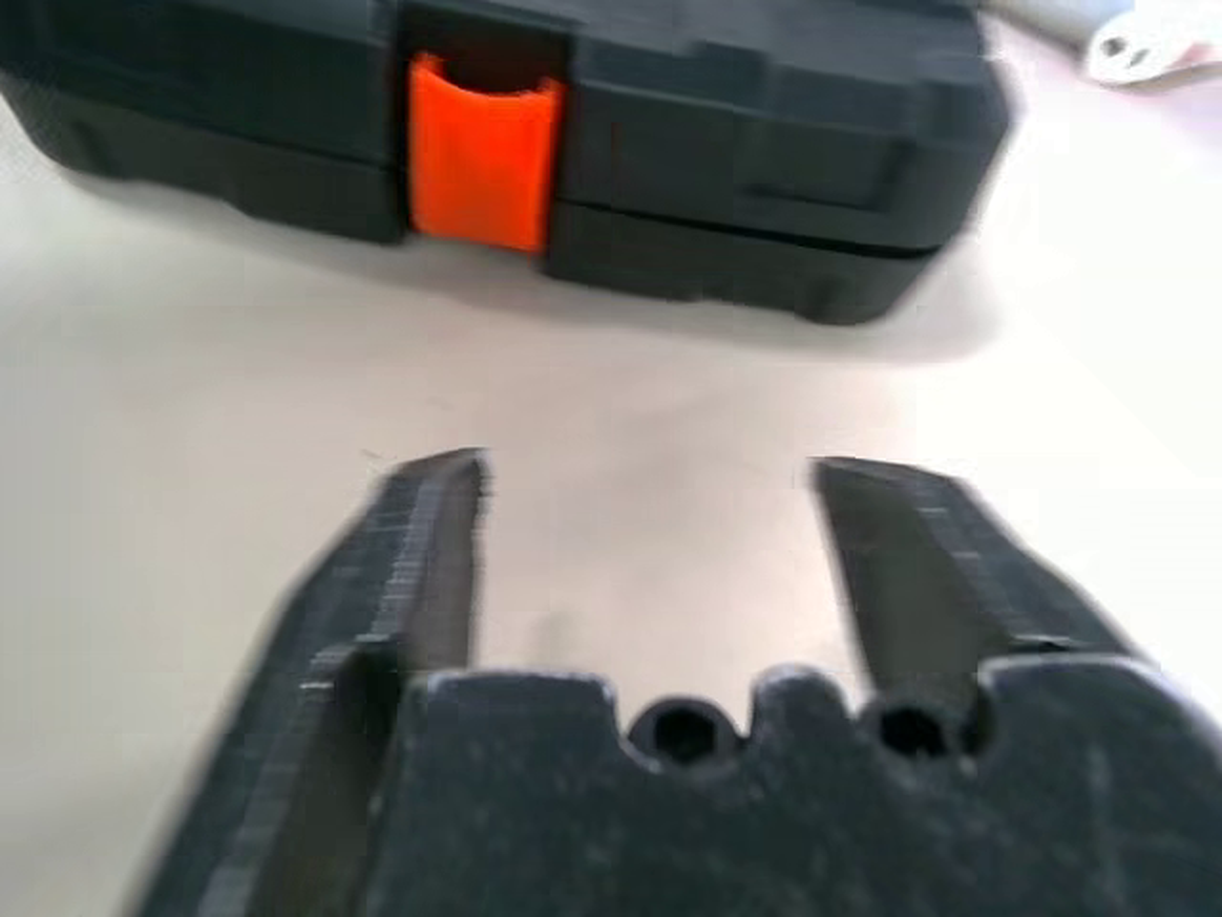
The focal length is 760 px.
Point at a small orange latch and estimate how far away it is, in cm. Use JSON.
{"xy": [482, 151], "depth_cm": 15.7}
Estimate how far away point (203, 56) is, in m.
0.151
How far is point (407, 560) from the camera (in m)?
0.071
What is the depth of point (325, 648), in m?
0.063
